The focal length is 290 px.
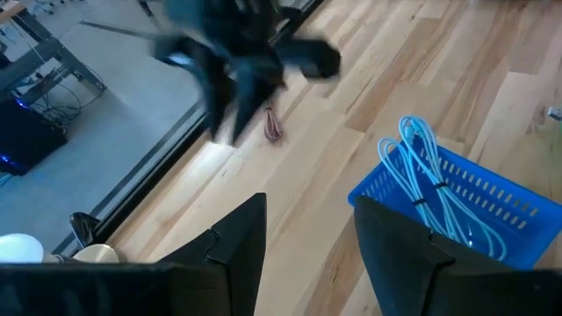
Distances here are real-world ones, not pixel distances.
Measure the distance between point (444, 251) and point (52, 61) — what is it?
12.271 feet

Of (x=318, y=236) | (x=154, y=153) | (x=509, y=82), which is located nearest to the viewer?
(x=318, y=236)

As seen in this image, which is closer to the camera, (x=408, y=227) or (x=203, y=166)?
(x=408, y=227)

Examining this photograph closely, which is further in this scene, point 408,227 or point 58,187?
point 58,187

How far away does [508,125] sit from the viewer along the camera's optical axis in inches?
14.23

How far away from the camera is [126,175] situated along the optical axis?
6.607 feet

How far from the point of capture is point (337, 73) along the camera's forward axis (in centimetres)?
26.1

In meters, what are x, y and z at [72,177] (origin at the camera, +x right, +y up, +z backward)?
(-1.651, -0.132, -2.205)

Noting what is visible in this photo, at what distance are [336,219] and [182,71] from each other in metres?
2.650

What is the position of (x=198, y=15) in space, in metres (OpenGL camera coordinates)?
(-0.066, 0.113, -0.220)

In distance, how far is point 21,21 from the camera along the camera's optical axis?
96.37 inches

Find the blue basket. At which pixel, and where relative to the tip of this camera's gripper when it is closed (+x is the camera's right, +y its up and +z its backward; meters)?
(457, 211), offset (0.185, -0.037, -0.206)

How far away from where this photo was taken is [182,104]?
233.1cm

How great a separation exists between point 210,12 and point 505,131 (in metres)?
0.375

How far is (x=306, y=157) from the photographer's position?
17.04 inches

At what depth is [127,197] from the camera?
0.482 m

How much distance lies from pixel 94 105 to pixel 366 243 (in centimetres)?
334.2

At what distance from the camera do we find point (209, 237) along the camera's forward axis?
70mm

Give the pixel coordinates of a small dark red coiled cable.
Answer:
(274, 125)
